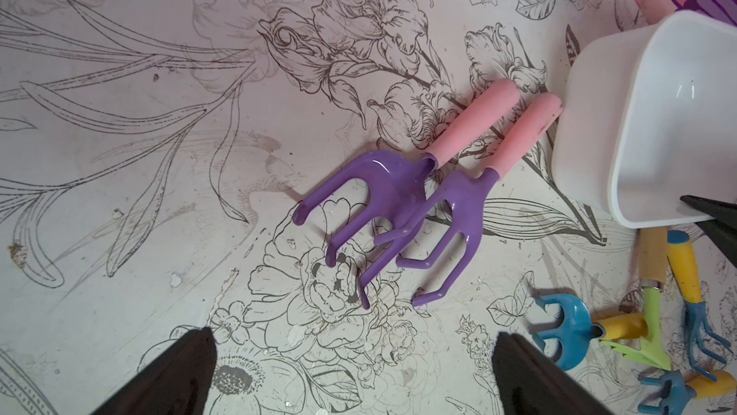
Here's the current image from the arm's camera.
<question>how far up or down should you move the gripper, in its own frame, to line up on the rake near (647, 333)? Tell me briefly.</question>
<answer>You'd move 19.6 centimeters down.</answer>
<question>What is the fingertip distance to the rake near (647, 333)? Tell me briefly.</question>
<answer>Something like 39.7 centimeters.</answer>
